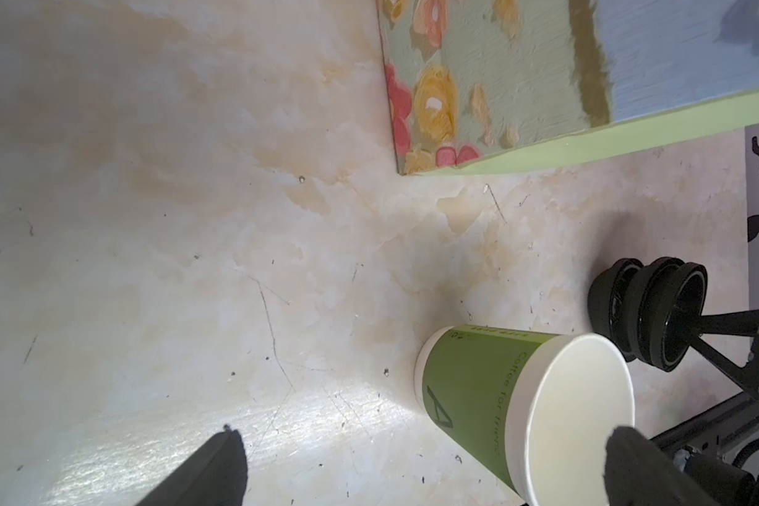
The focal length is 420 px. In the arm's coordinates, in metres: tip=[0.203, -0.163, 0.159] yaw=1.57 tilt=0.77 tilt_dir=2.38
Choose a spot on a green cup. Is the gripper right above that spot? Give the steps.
Green cup: pixel (528, 398)
Going straight down, the gripper lands at: (255, 339)
Gap right in the image ≈ 0.093 m
Gap up in the image ≈ -0.018 m
Image right, in the arm's axes = (cos(yaw), sin(yaw)) = (cos(1.57), sin(1.57)) = (0.001, 1.000)
Image up, in the arm's axes = (-sin(yaw), cos(yaw)) = (-1.000, 0.001)
Move = gap right * image right + gap up * image up = 0.093 * (0.001, 1.000) + (-0.018) * (-1.000, 0.001) = (0.018, 0.093) m
Goal = tip + move = (0.203, -0.163) + (0.018, 0.093) = (0.221, -0.070) m
Length of the move = sqrt(0.018^2 + 0.093^2) = 0.095 m
Lined up (within 0.02 m)? 0.095 >= 0.02, so no
